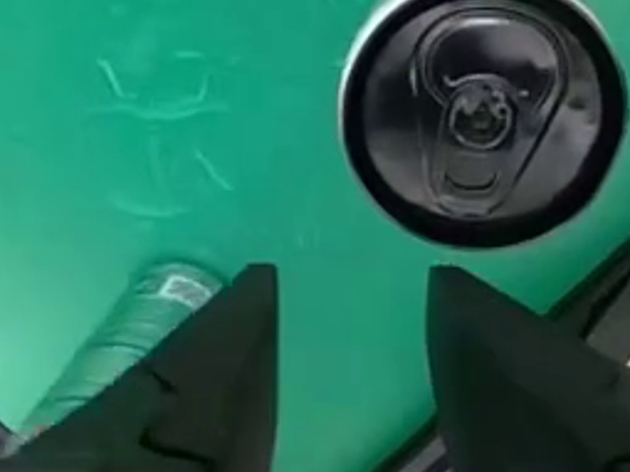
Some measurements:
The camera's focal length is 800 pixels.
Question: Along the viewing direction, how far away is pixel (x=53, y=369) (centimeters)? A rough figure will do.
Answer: 38

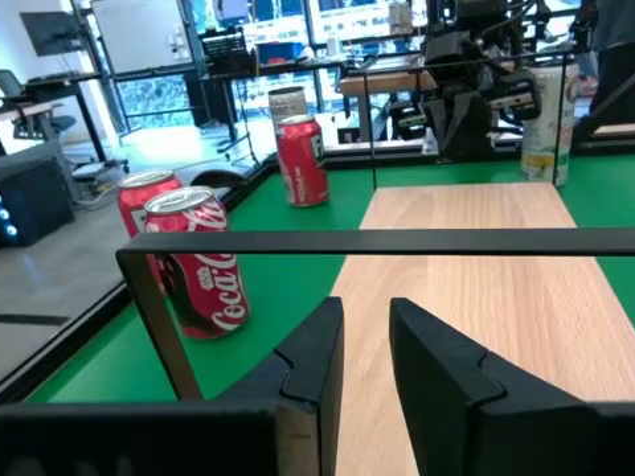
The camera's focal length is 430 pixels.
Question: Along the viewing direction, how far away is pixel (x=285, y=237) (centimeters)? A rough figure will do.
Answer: 12

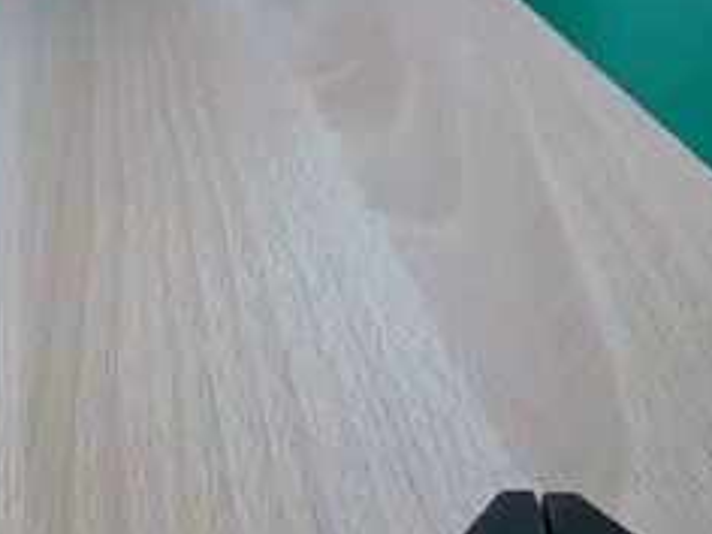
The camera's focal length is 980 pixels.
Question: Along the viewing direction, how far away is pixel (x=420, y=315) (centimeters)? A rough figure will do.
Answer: 20

